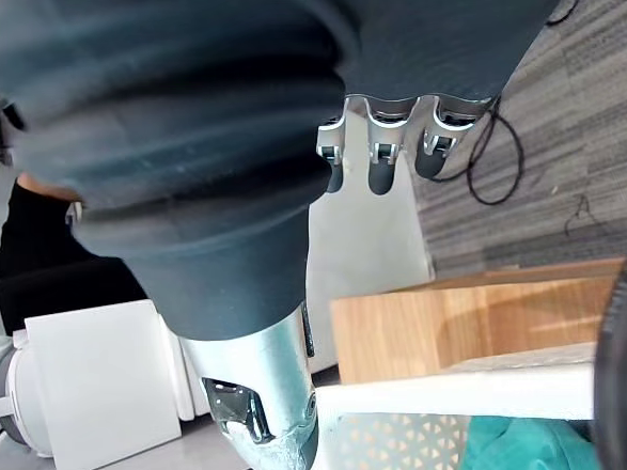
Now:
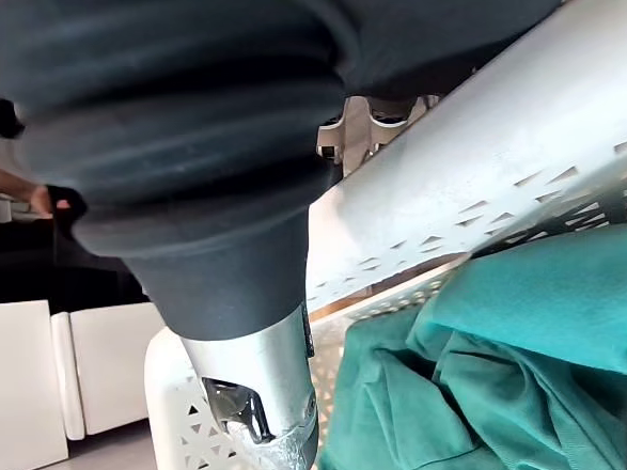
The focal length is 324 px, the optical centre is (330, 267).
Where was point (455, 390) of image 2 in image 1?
hidden
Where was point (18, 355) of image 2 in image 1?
[135, 347]
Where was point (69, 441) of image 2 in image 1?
[182, 421]
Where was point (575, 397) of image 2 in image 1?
out of view
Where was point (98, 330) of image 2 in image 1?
hidden
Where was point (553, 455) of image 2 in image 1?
out of view
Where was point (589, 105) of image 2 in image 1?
out of view
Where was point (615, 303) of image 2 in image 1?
out of view
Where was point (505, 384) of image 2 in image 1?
out of view
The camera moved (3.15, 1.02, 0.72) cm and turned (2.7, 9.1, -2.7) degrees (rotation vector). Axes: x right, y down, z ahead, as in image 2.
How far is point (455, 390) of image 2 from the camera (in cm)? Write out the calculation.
Same point in image 1: hidden, so can't triangulate
Depth: about 15.4 cm
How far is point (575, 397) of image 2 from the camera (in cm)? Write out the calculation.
Same point in image 1: out of view, so can't triangulate
Depth: about 12.3 cm
